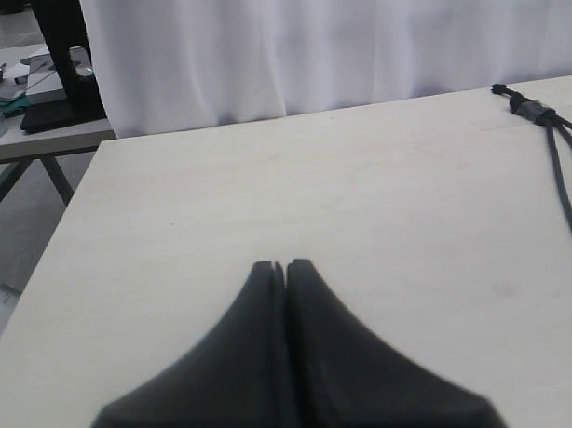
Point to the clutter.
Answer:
(23, 84)

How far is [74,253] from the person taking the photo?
0.455m

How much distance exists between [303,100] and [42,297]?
1.422 ft

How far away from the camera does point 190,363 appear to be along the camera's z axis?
0.233 ft

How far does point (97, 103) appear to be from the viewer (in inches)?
29.71

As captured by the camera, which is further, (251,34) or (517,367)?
(251,34)

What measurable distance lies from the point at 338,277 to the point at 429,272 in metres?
0.075

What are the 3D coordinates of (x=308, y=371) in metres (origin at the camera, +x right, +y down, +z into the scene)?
(0.003, 0.024, 0.071)

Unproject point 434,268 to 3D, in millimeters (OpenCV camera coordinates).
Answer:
(124, 45, 389)

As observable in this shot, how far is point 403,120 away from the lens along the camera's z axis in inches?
24.74

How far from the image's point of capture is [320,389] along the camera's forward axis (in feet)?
0.204

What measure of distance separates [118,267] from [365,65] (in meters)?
0.439

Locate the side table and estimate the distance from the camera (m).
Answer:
(40, 131), 0.718 m

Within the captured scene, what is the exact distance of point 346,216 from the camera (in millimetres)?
461

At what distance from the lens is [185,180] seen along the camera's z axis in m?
0.554

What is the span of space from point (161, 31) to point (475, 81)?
1.514 ft

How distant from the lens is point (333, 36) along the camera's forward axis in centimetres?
62.6

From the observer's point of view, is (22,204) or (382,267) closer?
(382,267)

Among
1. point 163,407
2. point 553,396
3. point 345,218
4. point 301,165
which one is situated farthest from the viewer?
point 301,165
